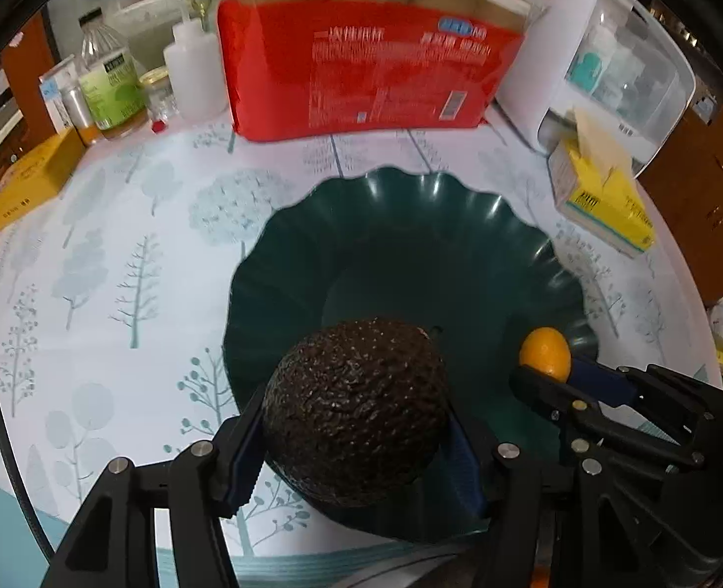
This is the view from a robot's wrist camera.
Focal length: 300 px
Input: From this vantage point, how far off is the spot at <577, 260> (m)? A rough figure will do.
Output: 0.24 metres.
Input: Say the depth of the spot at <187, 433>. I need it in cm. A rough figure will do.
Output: 14 centimetres.
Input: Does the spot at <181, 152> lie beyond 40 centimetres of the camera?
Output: No.
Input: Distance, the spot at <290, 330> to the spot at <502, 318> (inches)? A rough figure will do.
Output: 5 inches.
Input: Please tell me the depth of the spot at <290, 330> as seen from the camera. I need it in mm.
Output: 163 millimetres.
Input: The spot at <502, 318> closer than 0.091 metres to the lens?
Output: No.
